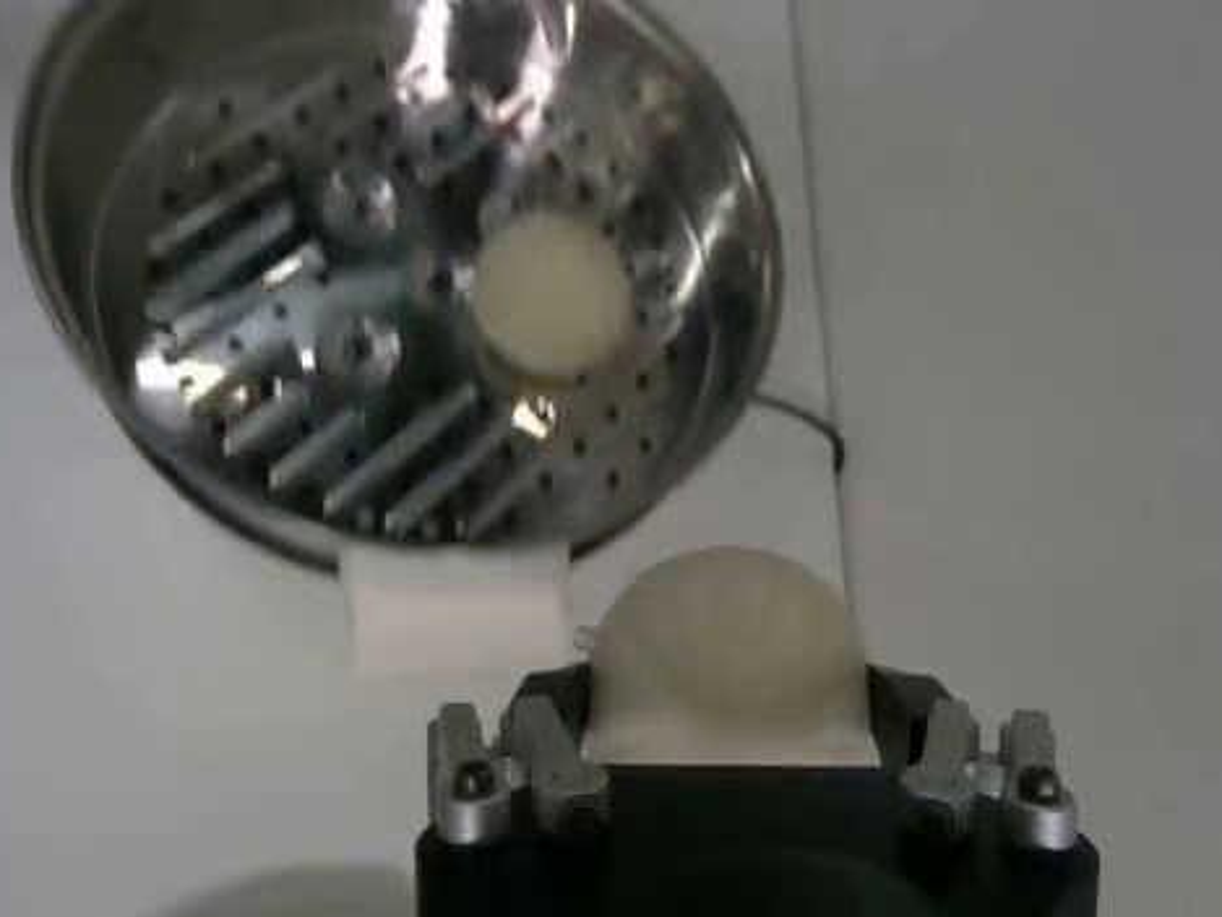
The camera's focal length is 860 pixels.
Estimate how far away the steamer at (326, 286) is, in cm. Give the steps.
Real size ≈ 29.3 cm
Edges: (37, 286), (780, 286)
Apparent size = 780 − 37 = 743 px
Depth = focal length × real size ÷ apparent size = 860 × 29.3 ÷ 743 = 33.9 cm
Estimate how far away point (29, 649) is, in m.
0.439
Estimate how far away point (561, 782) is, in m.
0.152
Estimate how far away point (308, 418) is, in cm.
37.0
